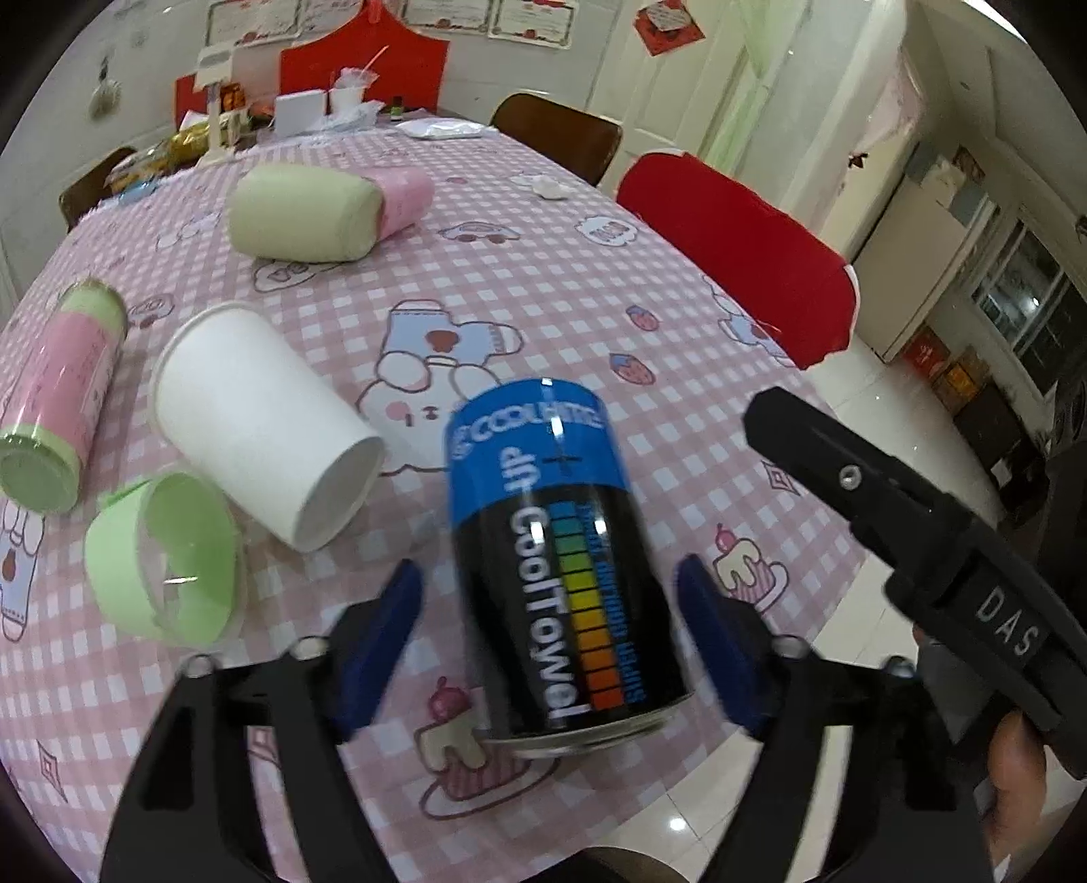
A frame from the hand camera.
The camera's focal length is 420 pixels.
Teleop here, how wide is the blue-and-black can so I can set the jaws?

Approximately 2.2 in

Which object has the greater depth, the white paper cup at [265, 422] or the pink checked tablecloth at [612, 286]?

The pink checked tablecloth

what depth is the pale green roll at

Approximately 8.3 in

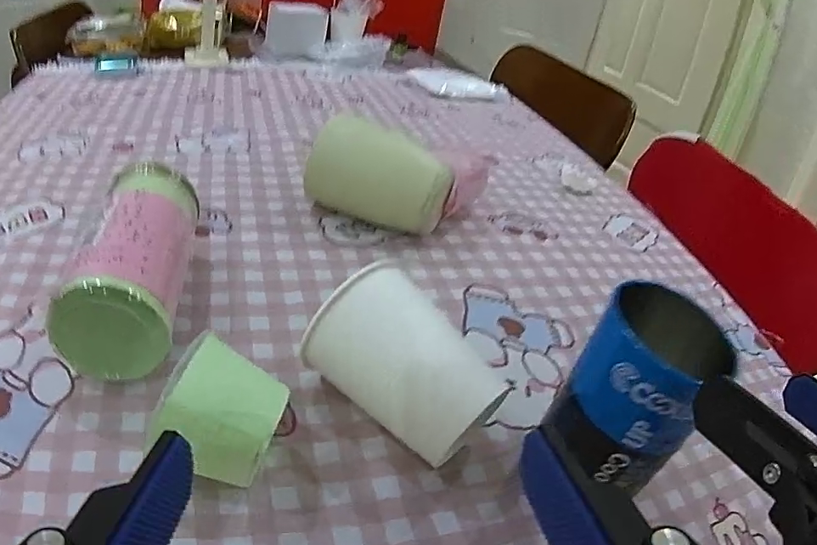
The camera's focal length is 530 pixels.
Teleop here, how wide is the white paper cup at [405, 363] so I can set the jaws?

Approximately 2.3 in

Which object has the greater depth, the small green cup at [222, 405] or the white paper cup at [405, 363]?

The white paper cup

